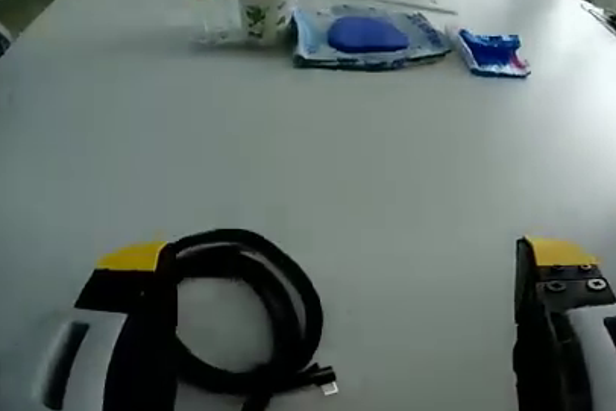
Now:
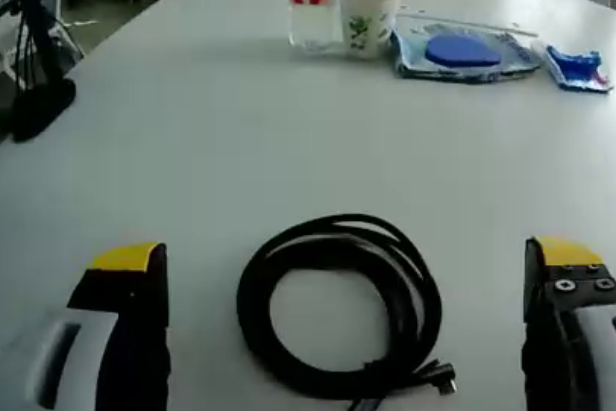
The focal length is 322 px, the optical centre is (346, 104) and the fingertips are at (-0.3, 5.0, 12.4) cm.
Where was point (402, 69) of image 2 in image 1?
[299, 58]
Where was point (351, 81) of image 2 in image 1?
[250, 71]
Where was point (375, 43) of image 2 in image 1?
[274, 30]
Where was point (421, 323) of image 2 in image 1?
[303, 328]
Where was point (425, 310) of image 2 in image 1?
[306, 316]
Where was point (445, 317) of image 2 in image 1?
[327, 322]
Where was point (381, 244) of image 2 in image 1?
[264, 253]
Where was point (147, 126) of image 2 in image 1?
[60, 132]
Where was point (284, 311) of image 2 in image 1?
[184, 315]
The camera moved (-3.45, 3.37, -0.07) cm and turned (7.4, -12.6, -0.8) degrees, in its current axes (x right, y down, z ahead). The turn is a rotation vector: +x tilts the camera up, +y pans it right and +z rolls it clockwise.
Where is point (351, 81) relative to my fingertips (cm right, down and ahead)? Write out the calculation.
Match in image 1: (250, 71)
Lens distortion: small
With the camera's turn undone = (250, 71) rotated by (-7.4, 12.6, 0.8) degrees = (324, 113)
Shift in y = 113 − 81 = 32 px
Pixels from centre = 113 − 104 = 9 px
Depth = (focal length × move down − pixels from centre × move ahead) / shift = (322 × 3.37 − 9 × (-0.07)) / 32 = (1085.14 − (-0.63)) / 32 = 1085.77 / 32 = 33.9 cm
Right of the camera = (x − centre x) × depth / focal length = (351 − 346) × 33.9 / 322 = 0.5 cm
Down from the camera = (y − centre y) × depth / focal length = (81 − 104) × 33.9 / 322 = -2.4 cm
Offset = (right, down, depth) − fingertips = (0.5, -2.4, 33.9) − (-0.3, 5.0, 12.4) = (0.8, -7.4, 21.5) cm
If I closed now, would that point be between the fingertips? no
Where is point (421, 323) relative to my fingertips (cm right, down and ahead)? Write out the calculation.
Match in image 1: (303, 328)
Lens distortion: too large to triangulate
Estimated depth ≈ 13.8 cm
Right of the camera ≈ 4.0 cm
Down from the camera ≈ 11.6 cm
Offset = (right, down, depth) − fingertips = (4.0, 11.6, 13.8) − (-0.3, 5.0, 12.4) = (4.3, 6.6, 1.4) cm
If I closed now, would that point be between the fingertips? no
